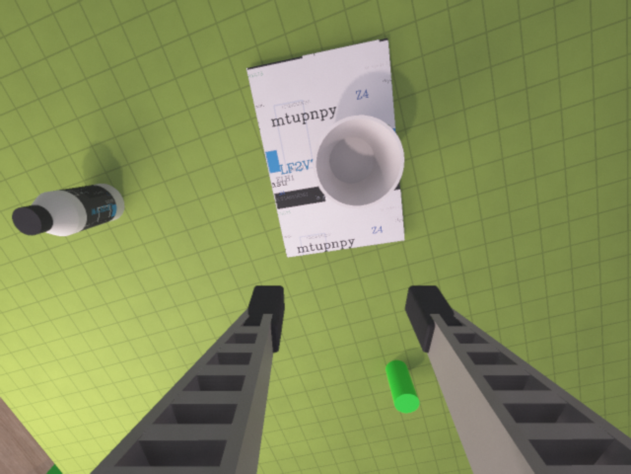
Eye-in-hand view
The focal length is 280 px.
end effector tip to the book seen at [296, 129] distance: 290 mm.
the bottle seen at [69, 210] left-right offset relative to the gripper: 279 mm to the left.
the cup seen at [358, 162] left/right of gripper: Right.
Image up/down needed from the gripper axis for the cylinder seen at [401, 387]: Down.
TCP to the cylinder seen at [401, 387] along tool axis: 190 mm.
